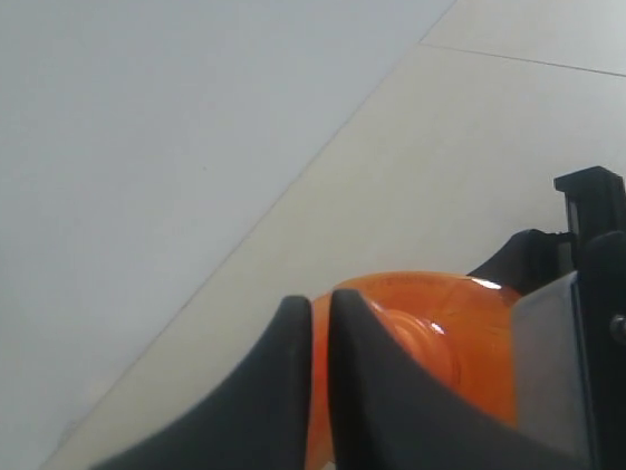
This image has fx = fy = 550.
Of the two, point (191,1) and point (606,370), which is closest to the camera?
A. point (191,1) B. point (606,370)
B

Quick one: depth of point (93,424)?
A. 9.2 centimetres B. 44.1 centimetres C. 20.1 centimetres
B

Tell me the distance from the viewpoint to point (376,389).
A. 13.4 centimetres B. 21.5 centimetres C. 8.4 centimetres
C

